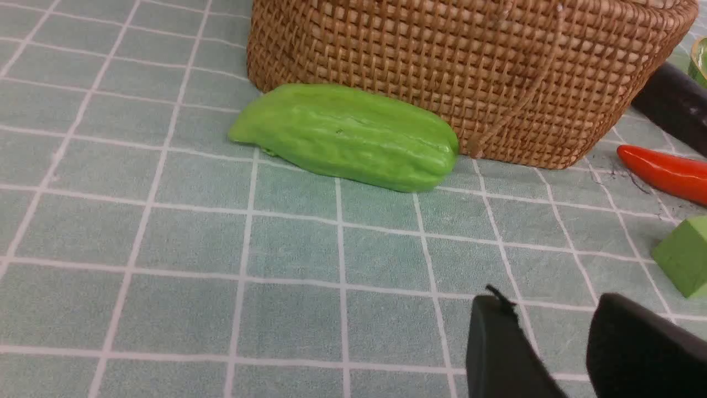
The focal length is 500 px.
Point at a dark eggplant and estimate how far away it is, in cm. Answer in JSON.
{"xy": [674, 105], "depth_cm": 42.5}
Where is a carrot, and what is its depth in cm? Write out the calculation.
Location: (662, 171)
Edge pixels: (659, 190), (667, 153)
Size in pixels = sqrt((667 - 659)^2 + (190 - 153)^2) = 38 px
Physical size ≈ 2.7 cm
Depth = focal length * physical size / size in pixels = 500 * 2.7 / 38 = 35.5 cm
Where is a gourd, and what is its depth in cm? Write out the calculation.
Location: (347, 136)
Edge pixels: (246, 107), (455, 163)
Size in pixels = sqrt((455 - 246)^2 + (163 - 107)^2) = 216 px
Physical size ≈ 12.1 cm
Depth = focal length * physical size / size in pixels = 500 * 12.1 / 216 = 28.0 cm
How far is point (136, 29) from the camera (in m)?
0.341
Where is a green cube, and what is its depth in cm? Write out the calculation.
Location: (681, 257)
Edge pixels: (679, 224), (679, 291)
Size in pixels = 291 - 224 = 67 px
Physical size ≈ 4.0 cm
Depth = focal length * physical size / size in pixels = 500 * 4.0 / 67 = 29.9 cm
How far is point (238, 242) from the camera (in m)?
0.239
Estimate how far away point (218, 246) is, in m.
0.235
